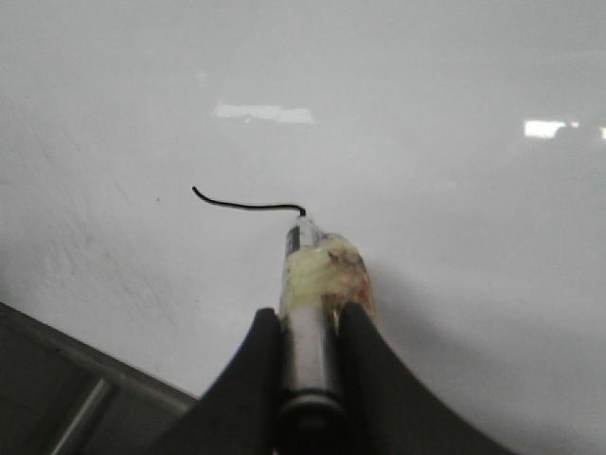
Input: Distance of the spot at (381, 395) relative to the spot at (481, 427)?
[A] 6 inches
[B] 9 inches
[C] 19 inches
[D] 13 inches
Output: A
Input: Quick check: how far is the spot at (592, 397) from the spot at (246, 405)?
[A] 1 inch
[B] 3 inches
[C] 6 inches
[D] 2 inches
Output: C
Input: Say whether the spot at (381, 395) is located less than 4 inches from the camera that shot this.
[A] No
[B] Yes
Output: B
